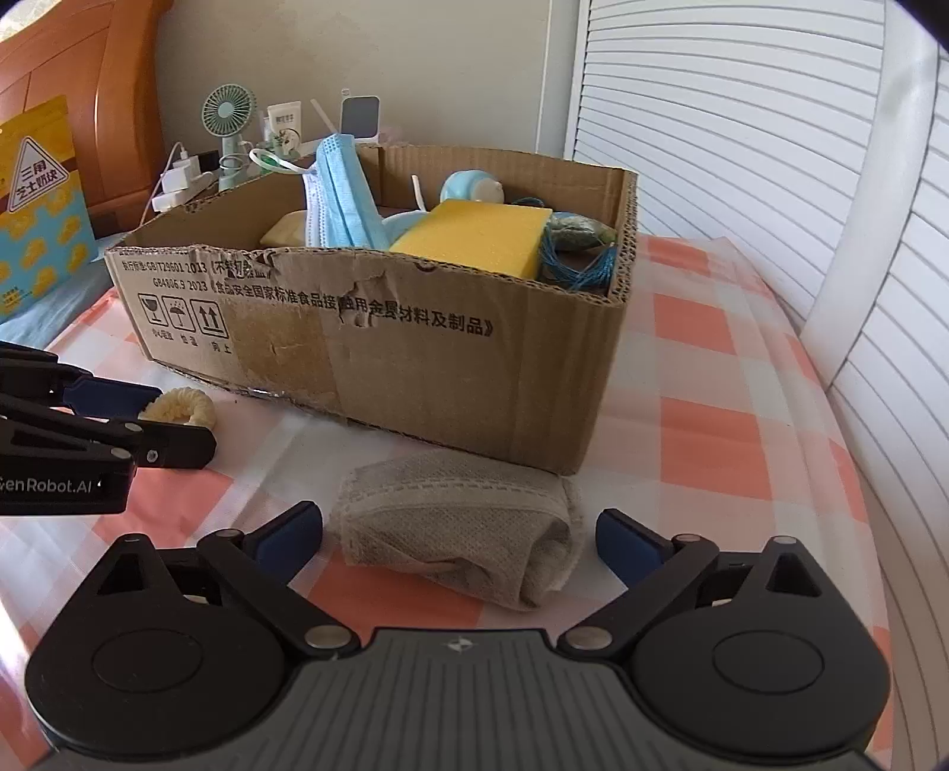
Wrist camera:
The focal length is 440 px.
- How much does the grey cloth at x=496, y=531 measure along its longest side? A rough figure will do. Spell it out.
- Eight centimetres
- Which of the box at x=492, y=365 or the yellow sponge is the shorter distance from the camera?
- The box
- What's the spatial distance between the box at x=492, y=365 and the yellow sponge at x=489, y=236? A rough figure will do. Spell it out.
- Eleven centimetres
